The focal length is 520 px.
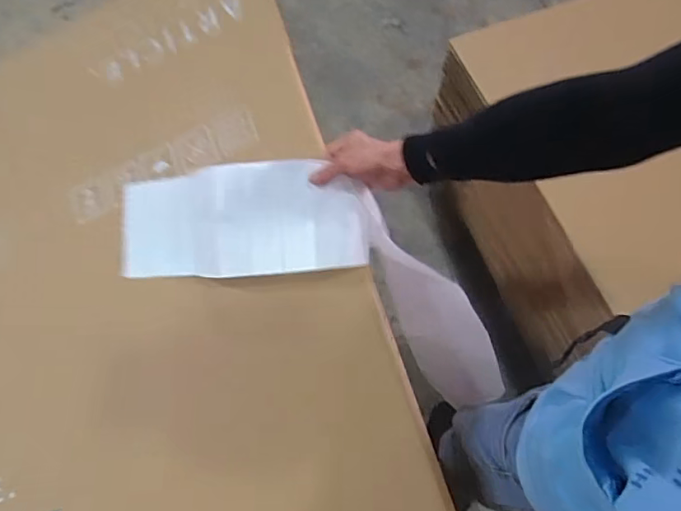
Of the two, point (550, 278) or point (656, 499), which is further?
point (550, 278)

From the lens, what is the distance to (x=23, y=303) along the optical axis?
3.010ft

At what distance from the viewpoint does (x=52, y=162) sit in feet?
4.068

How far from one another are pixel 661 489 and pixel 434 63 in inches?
68.57

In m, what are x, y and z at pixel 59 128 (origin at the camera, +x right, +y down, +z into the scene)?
(-0.644, -0.291, 1.216)

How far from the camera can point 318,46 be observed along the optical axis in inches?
71.03

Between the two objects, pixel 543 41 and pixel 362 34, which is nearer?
pixel 543 41

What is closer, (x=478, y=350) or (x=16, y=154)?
(x=478, y=350)

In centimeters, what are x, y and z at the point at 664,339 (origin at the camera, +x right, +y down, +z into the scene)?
(20.1, 5.2, 31.6)

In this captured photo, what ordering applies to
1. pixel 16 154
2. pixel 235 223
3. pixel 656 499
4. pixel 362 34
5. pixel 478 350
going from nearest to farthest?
pixel 656 499, pixel 235 223, pixel 478 350, pixel 16 154, pixel 362 34

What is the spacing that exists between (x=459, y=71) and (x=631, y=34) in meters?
0.366

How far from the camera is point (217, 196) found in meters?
0.712

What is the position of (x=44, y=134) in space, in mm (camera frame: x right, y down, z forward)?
(-674, -275, 1206)

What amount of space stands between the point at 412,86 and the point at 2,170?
1221 mm

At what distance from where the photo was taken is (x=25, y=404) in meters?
0.889

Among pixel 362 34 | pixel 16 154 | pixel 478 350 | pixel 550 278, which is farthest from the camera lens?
pixel 362 34

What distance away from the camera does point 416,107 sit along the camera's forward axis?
173.0 cm

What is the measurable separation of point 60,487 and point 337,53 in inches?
58.83

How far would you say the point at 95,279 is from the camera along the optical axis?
0.873 m

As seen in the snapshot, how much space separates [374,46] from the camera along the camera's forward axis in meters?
1.830

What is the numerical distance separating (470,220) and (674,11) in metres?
0.607

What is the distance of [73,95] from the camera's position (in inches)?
46.96

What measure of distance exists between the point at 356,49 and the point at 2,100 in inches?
42.90
